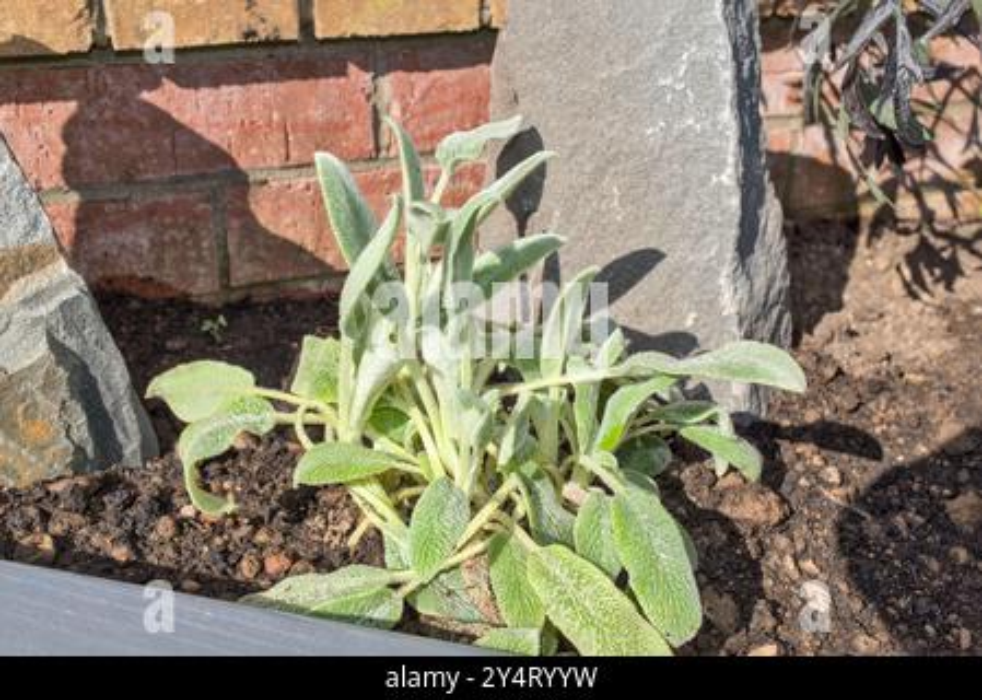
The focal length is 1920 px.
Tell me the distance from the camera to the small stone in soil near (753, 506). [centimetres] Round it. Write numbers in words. one hundred eleven centimetres
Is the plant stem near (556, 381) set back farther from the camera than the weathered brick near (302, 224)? no
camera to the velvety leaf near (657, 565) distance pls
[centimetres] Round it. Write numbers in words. one hundred centimetres
